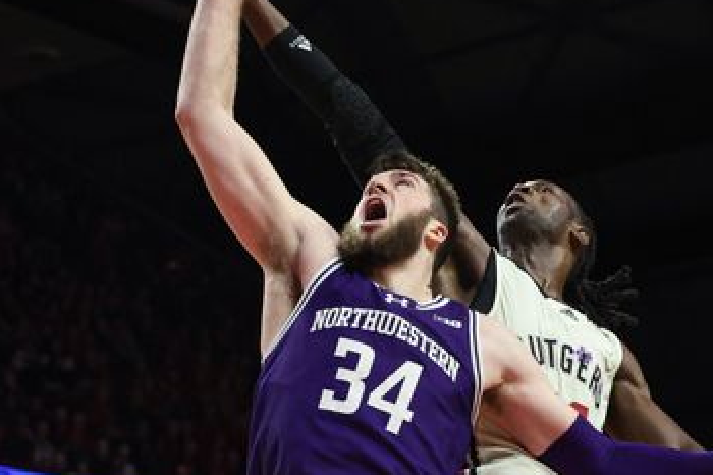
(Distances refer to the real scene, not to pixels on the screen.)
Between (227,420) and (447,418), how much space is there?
2299 cm

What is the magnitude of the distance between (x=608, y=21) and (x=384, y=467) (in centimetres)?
2199

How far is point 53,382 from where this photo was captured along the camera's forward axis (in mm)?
25442

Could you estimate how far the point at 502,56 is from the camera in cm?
2697

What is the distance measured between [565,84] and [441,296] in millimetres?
22258

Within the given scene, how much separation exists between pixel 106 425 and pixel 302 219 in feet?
68.2

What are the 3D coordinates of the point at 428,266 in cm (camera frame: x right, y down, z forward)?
(16, 6, 484)

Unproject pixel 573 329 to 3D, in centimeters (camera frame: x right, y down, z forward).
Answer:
(59, 25, 584)

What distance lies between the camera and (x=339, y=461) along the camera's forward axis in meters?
4.46

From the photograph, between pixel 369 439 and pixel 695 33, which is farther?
pixel 695 33

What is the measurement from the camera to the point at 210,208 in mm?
31060

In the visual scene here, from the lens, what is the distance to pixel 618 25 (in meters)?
26.1

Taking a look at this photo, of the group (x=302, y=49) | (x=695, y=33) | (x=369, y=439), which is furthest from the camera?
(x=695, y=33)

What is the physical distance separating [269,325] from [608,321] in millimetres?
2091

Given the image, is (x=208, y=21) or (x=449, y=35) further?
(x=449, y=35)

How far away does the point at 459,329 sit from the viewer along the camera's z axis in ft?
15.5

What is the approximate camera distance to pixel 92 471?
79.3ft

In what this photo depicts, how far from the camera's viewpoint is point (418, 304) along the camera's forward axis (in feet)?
15.5

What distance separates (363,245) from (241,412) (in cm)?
2339

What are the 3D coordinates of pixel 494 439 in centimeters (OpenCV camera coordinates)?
(36, 53, 564)

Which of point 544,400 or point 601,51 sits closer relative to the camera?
point 544,400

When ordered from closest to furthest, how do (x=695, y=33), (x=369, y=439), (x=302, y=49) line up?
(x=369, y=439) → (x=302, y=49) → (x=695, y=33)

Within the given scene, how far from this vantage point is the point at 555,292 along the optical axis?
623 cm
